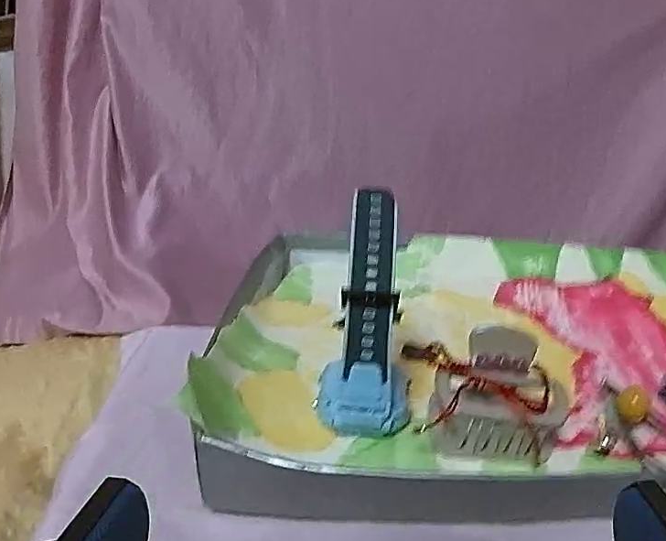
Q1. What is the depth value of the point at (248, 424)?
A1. 24.2 cm

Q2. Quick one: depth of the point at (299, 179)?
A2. 98.3 cm

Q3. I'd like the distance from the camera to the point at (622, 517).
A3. 9.5 cm

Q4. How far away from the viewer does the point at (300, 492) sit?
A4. 19.4 cm

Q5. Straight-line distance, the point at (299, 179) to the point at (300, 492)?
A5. 82.5 cm

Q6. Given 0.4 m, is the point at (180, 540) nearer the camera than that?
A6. yep

